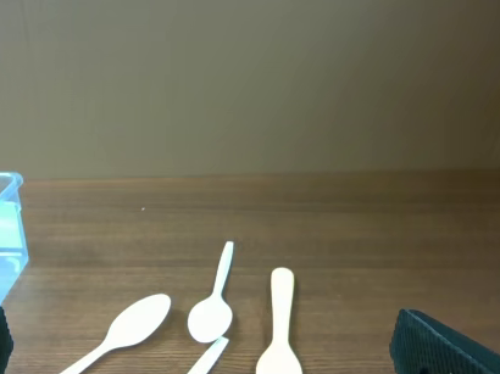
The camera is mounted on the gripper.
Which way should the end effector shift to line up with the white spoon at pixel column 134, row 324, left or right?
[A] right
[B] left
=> B
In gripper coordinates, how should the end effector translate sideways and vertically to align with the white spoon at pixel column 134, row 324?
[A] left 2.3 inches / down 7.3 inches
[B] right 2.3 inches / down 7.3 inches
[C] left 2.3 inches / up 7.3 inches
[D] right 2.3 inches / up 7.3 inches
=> A
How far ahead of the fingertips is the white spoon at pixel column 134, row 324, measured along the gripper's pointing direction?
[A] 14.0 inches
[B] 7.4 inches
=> B
